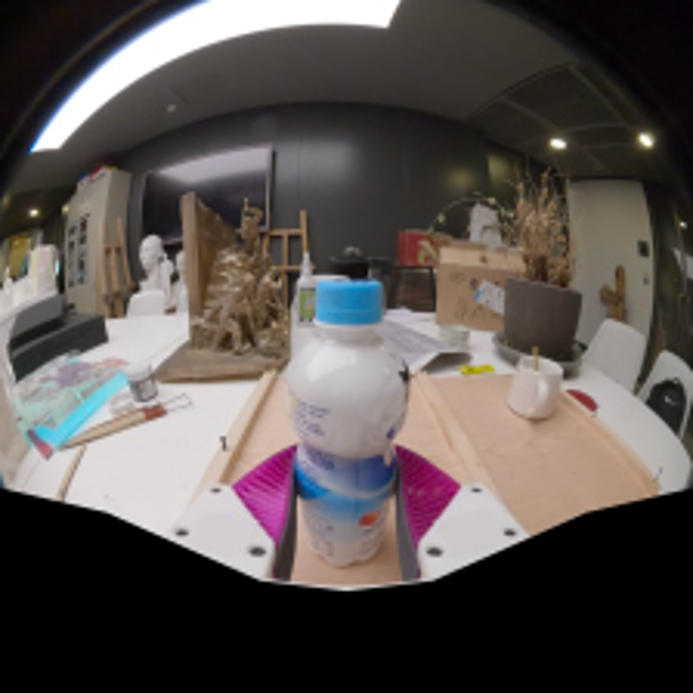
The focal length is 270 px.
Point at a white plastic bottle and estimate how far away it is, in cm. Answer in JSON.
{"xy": [348, 419], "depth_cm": 9.8}
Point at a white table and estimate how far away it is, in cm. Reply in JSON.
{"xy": [140, 465], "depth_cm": 23.0}
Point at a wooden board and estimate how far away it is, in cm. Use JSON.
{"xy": [527, 450], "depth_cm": 27.8}
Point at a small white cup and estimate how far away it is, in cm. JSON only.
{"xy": [536, 391], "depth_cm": 32.6}
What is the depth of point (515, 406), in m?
0.364
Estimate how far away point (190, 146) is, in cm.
188.9
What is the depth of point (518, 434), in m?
0.313
